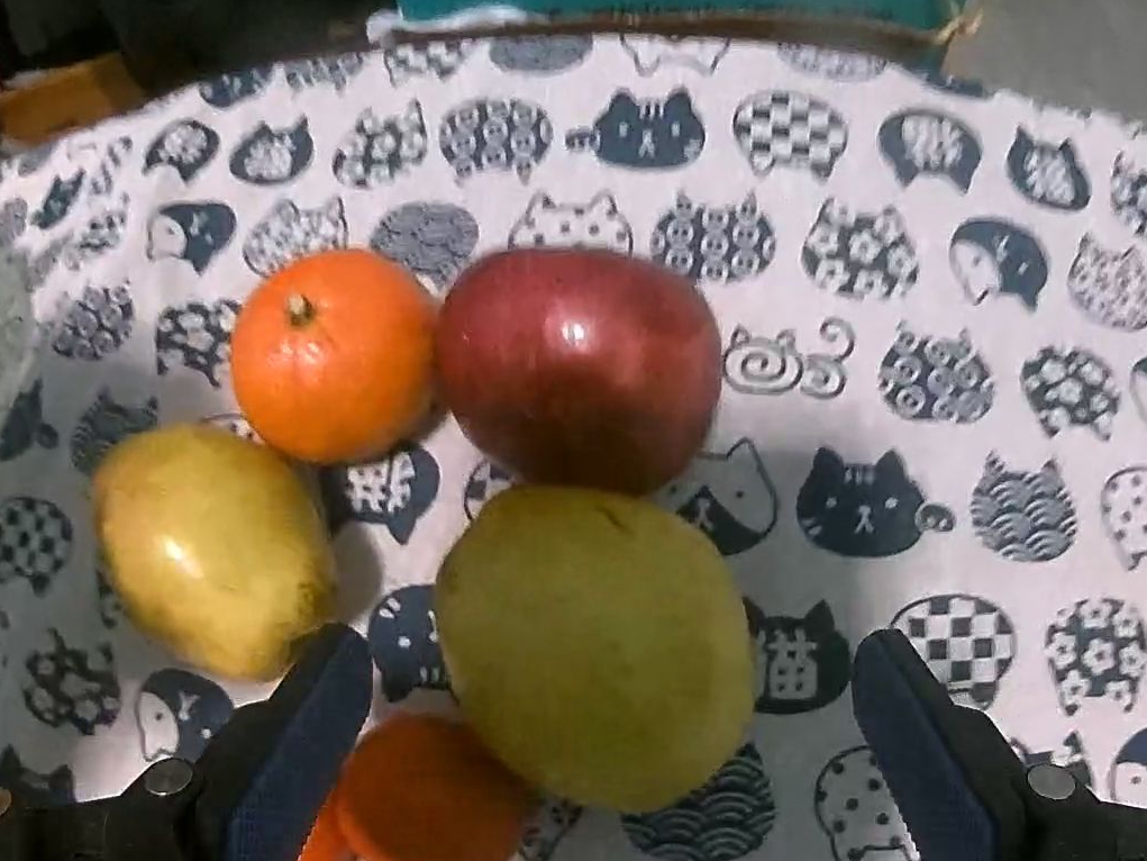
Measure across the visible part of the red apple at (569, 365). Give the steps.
Real size ≈ 6.8 cm
Edges: (436, 349), (720, 384)
Apparent size = √((720 − 436)² + (384 − 349)²) = 286 px
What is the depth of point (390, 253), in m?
0.230
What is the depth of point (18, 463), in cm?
19.0
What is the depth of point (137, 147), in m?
0.238
